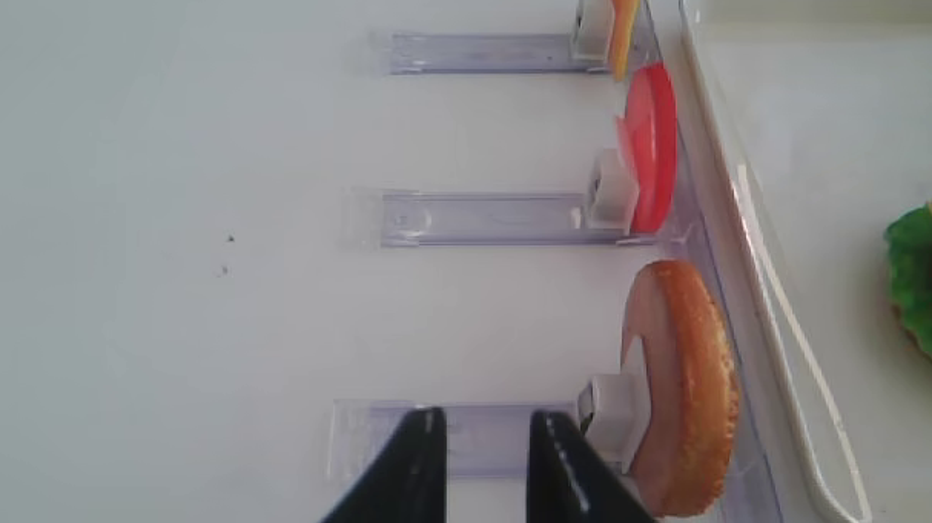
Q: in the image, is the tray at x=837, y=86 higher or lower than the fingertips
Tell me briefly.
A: In the image, the tray at x=837, y=86 appears higher than the fingertips.
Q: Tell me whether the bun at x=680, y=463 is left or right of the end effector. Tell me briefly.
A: Going by the photo, right.
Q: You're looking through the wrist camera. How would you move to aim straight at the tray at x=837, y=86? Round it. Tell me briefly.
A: 20 cm right and 1 cm up.
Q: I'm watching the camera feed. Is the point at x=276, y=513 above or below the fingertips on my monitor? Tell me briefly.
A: In the picture, the point at x=276, y=513 is below the fingertips.
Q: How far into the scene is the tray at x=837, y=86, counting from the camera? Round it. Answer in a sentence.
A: It's about 43 cm away.
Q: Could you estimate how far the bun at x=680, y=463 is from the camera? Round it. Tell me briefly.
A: Estimated at 23 cm.
